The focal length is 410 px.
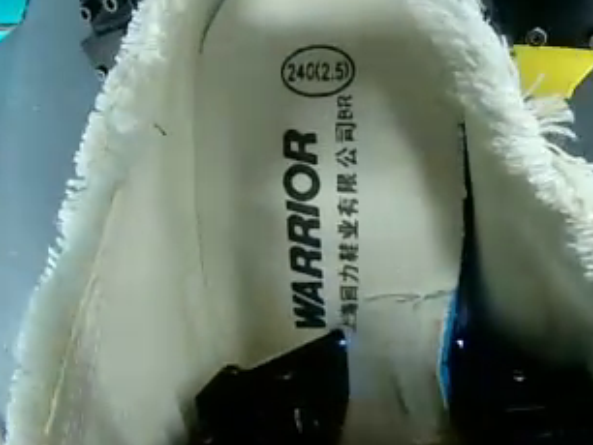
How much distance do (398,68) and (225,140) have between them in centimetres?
4.3

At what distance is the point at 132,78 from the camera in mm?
77

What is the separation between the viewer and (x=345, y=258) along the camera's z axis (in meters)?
0.093

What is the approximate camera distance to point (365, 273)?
0.092 m

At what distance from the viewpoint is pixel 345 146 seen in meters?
0.088

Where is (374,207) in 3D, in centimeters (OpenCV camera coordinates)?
(1.7, -0.3, 8.8)

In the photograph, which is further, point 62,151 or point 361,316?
point 62,151

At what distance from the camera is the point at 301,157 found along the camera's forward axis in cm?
9.1

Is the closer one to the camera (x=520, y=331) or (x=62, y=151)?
(x=520, y=331)

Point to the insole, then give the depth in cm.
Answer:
(332, 202), 9.1 cm

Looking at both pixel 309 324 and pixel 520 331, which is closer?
pixel 520 331

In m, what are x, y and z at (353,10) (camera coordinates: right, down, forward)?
(0.010, -0.045, 0.079)

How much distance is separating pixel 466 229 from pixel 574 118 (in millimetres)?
46

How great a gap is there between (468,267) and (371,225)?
24mm

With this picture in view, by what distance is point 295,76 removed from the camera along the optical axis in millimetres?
88

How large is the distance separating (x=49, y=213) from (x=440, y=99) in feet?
0.520

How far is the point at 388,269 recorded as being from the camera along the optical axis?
90mm

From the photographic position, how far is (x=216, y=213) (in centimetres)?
9.9
